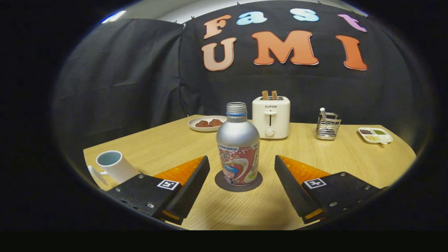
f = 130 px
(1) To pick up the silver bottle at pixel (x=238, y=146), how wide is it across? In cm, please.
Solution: I'd estimate 7 cm.
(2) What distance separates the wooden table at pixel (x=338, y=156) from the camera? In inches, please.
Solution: Approximately 11 in.
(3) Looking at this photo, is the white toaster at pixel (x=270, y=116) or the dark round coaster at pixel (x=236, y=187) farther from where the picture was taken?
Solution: Farther: the white toaster
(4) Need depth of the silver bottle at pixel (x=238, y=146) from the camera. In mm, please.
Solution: Looks like 188 mm.
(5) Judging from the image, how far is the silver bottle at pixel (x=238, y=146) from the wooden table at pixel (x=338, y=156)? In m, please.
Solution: It's about 0.31 m.
